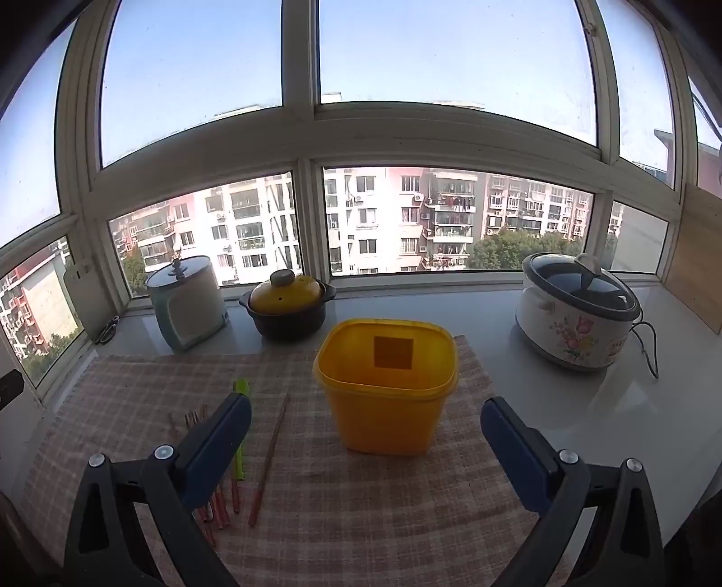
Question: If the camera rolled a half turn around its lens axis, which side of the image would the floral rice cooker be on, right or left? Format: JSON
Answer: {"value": "left"}

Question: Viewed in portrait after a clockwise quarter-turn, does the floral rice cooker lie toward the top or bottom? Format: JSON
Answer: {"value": "bottom"}

